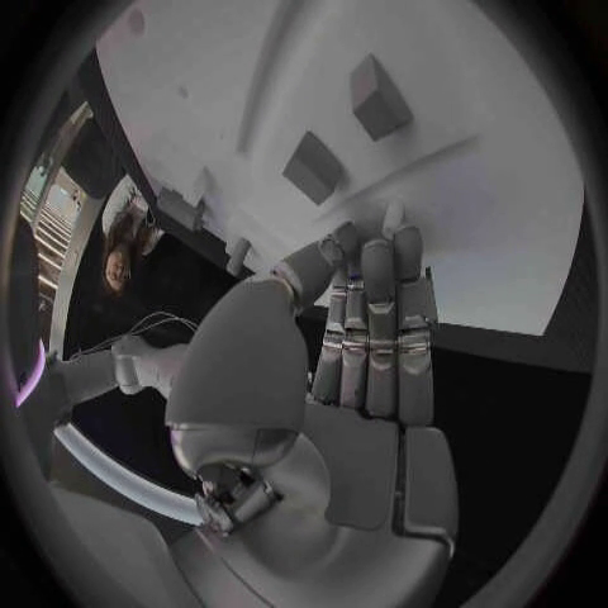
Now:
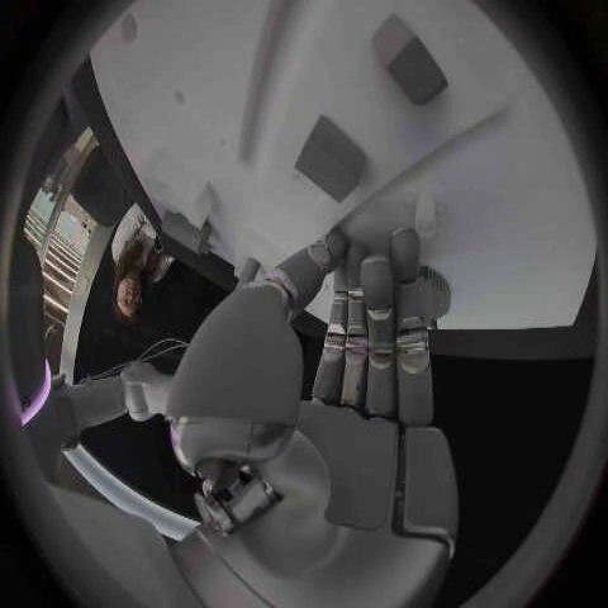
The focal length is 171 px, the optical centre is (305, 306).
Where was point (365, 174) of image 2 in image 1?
[343, 180]
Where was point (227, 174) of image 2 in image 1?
[224, 162]
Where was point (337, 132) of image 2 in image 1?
[320, 146]
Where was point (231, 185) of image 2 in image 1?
[227, 172]
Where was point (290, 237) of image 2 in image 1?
[279, 223]
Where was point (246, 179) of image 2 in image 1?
[241, 169]
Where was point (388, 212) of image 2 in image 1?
[364, 212]
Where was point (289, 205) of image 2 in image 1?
[278, 196]
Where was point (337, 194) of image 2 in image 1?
[316, 198]
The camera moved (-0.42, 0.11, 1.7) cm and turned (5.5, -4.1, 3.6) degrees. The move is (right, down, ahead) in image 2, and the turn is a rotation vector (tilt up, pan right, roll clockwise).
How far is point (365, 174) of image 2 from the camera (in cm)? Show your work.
Same point in image 1: (343, 180)
Lens distortion: too large to triangulate
Depth by eye ≈ 6.4 cm
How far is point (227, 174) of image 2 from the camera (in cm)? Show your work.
Same point in image 1: (224, 162)
Lens distortion: too large to triangulate
Depth by eye ≈ 10.2 cm
